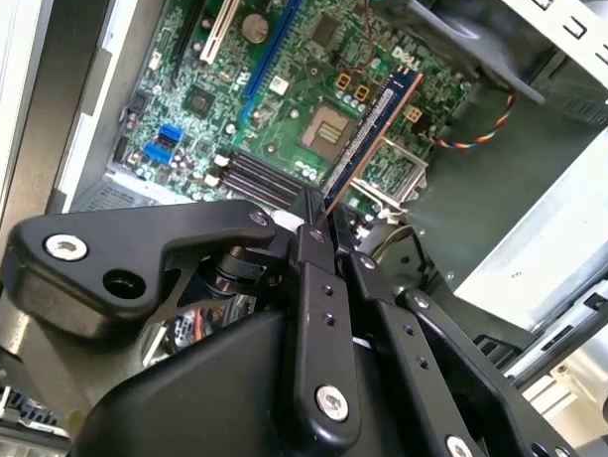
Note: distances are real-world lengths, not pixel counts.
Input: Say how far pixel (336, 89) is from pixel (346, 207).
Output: approximately 10.8cm
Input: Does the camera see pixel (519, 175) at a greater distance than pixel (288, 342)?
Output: yes
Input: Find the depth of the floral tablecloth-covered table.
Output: I can't tell, because I don't see any floral tablecloth-covered table.
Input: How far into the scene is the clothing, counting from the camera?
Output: I don't see any clothing in this image.
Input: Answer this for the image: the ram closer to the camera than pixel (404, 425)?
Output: no
